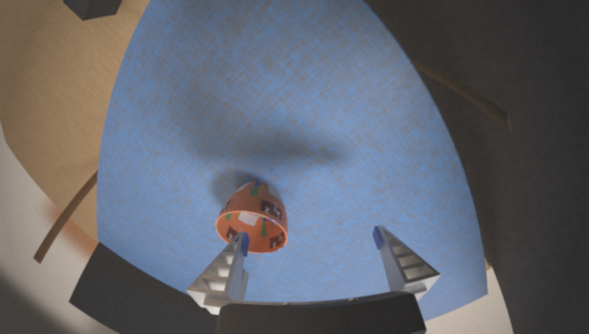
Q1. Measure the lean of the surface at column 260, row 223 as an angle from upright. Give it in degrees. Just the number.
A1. 18

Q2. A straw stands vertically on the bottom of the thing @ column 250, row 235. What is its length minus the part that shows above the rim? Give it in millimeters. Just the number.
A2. 48

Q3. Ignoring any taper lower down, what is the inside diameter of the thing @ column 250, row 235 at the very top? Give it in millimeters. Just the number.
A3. 74

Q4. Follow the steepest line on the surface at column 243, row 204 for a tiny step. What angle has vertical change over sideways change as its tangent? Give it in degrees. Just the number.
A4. 86

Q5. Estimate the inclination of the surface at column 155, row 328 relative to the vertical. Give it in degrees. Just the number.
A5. 0

